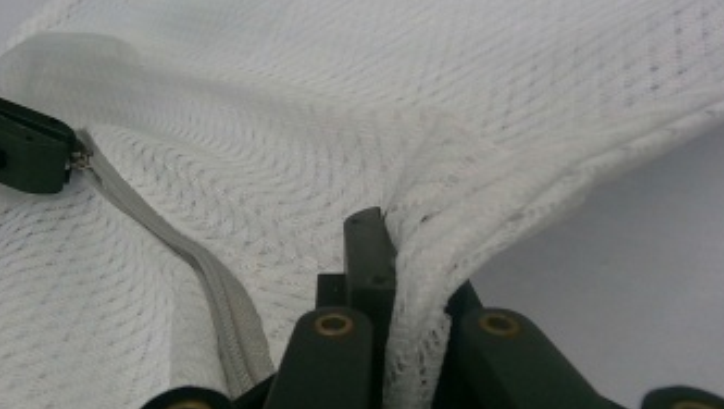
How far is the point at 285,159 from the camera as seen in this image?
173 millimetres

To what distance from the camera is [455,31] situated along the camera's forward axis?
18.6 cm

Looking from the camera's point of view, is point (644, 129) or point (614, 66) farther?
point (614, 66)

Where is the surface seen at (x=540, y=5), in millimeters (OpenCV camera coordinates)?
(66, -73, 179)

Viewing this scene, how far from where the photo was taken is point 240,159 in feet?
0.592

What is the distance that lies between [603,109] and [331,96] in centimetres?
9.2

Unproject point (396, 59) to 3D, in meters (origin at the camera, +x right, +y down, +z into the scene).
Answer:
(0.013, -0.055, 0.182)

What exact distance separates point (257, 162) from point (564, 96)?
0.105m

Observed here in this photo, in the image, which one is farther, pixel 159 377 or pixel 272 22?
pixel 272 22

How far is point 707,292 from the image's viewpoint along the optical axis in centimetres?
11.6

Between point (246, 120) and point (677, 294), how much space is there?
0.505ft

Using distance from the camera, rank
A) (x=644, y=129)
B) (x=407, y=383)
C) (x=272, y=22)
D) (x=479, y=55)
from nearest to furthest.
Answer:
1. (x=407, y=383)
2. (x=644, y=129)
3. (x=479, y=55)
4. (x=272, y=22)

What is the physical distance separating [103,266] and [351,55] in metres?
0.129

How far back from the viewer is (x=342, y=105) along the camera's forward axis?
0.561 ft

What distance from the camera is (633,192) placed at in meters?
0.133

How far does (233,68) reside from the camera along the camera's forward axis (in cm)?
22.0

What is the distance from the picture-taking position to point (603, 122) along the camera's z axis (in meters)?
0.114

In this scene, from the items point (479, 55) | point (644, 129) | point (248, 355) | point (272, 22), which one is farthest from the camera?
point (272, 22)

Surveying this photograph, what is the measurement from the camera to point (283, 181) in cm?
16.7

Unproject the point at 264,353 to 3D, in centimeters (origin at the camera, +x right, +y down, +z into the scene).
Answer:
(-2.6, 4.0, 12.5)

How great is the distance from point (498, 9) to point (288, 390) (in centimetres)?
17.1

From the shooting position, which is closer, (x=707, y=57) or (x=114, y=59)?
(x=707, y=57)

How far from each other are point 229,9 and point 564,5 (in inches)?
6.40
